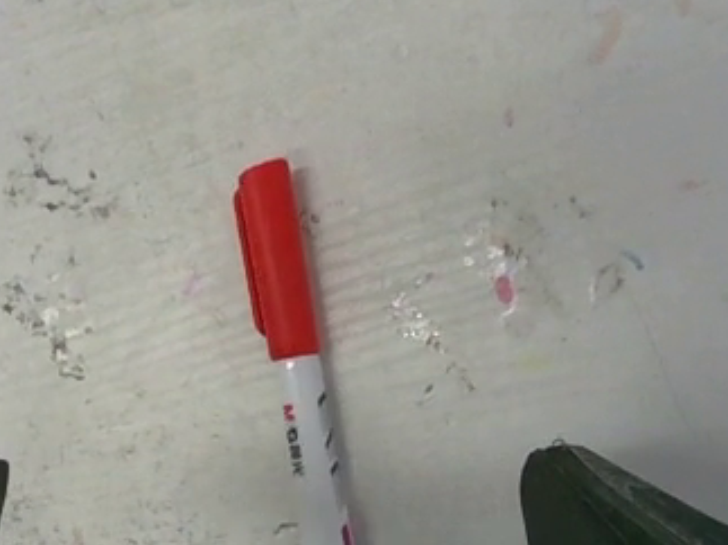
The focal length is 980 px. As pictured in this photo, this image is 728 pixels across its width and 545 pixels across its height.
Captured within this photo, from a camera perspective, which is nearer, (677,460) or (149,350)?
(677,460)

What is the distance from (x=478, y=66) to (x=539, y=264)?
4.4cm

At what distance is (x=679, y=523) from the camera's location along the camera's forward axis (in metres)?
0.105

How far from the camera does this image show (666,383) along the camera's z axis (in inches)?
7.82

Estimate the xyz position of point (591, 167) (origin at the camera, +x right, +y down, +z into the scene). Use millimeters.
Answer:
(46, -21, 205)

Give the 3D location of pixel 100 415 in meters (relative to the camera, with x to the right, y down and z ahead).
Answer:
(-0.061, 0.033, 0.220)

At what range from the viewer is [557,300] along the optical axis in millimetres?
204

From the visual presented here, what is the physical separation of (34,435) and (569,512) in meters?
0.142

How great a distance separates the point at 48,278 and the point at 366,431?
8.3 centimetres

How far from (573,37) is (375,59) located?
41mm

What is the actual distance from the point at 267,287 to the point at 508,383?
5.4 centimetres

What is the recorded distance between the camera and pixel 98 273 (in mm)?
223

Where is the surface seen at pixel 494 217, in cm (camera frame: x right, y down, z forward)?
(2.7, -1.1, 20.8)

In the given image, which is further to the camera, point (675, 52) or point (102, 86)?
point (102, 86)

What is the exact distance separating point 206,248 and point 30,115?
56mm

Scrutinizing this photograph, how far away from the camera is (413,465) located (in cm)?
20.6

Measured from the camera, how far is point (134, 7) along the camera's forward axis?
0.747 feet

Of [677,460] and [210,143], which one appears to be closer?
[677,460]

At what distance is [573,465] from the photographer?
5.04 inches

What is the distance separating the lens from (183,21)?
0.225m

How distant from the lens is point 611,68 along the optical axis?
0.206m
